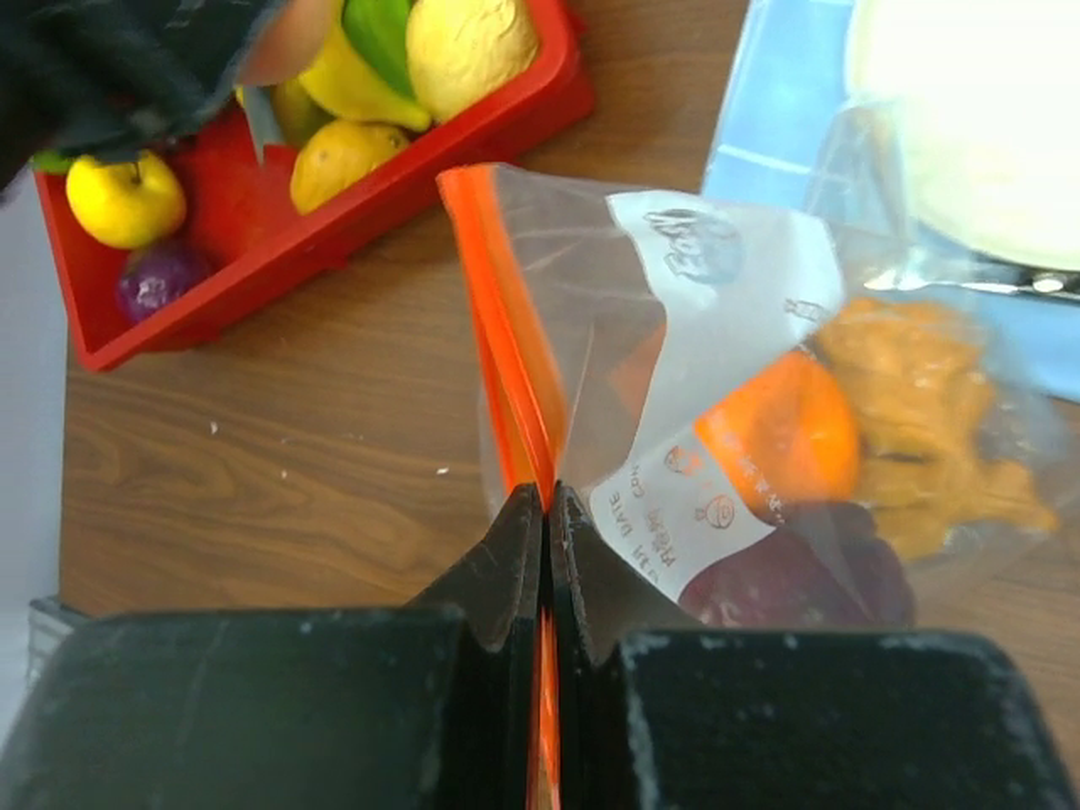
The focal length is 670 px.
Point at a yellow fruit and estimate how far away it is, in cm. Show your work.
Pixel: (343, 152)
Edges: (290, 188), (382, 125)
Span in the image = sqrt((382 - 290)^2 + (188 - 125)^2) = 112 px
Physical span: about 6.9 cm
Distance from the camera = focal length * physical span / span in the image = 670 * 6.9 / 112 = 41.3 cm
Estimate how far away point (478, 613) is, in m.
0.08
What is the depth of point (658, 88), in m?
0.37
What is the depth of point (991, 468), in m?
0.29
